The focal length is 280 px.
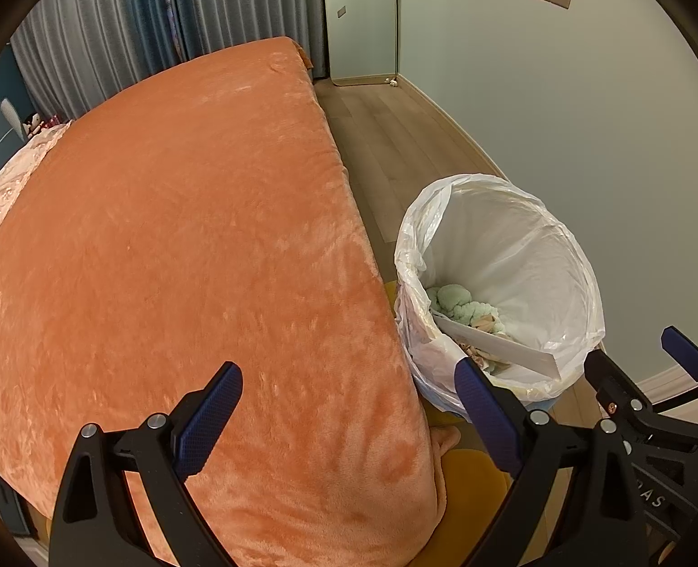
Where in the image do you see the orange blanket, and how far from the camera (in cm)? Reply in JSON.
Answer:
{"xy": [173, 241], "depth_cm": 30.4}

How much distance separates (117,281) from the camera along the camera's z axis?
0.906 feet

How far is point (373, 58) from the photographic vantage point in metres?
1.530

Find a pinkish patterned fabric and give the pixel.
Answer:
[15, 178]

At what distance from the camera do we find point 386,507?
6.75 inches

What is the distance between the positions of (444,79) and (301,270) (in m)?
1.514

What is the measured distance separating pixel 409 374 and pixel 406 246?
0.380 ft

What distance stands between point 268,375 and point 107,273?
0.963 feet

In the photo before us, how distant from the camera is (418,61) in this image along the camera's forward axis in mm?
1307

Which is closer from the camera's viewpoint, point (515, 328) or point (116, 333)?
point (116, 333)

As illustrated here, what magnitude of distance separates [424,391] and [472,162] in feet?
4.102

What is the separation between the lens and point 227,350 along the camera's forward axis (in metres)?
0.234

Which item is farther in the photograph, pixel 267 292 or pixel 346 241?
pixel 346 241

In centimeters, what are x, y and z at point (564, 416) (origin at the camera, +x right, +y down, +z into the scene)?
(67.8, 41.8, 60.5)

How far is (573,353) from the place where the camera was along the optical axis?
0.704ft

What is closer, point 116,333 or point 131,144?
point 116,333

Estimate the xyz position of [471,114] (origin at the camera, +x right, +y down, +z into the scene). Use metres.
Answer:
(0.600, -0.826, 1.085)

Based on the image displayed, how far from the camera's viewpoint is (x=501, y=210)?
320mm

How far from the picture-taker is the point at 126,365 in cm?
22.2
